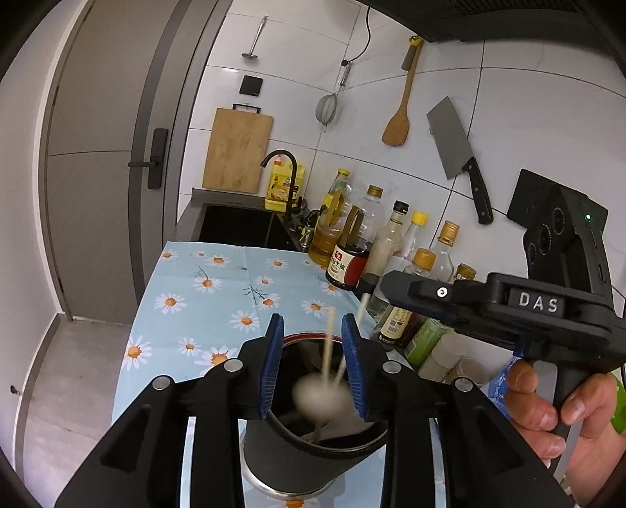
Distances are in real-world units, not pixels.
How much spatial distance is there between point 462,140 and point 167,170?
110.1 cm

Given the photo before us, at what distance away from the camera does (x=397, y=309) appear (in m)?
0.389

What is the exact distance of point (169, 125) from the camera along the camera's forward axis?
79.3 centimetres

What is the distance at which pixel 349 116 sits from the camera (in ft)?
2.576

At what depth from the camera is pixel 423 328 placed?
0.388 m

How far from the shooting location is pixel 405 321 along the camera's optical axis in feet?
1.294

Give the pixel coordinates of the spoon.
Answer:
[319, 395]

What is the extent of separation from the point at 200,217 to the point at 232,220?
0.743ft

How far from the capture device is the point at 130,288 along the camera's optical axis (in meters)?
1.079

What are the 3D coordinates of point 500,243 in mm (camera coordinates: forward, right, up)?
(313, 307, 30)

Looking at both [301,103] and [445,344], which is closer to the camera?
[445,344]

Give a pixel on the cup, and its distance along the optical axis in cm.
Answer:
(297,465), 11.2 cm

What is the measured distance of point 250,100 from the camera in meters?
0.848

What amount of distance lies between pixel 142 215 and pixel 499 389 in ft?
4.483

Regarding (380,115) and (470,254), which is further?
(380,115)

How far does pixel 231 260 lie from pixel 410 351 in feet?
1.514

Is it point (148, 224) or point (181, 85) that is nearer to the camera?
point (181, 85)

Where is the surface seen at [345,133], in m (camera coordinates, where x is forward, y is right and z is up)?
(0.811, 0.116, 0.480)

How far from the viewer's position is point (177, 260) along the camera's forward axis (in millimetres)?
512
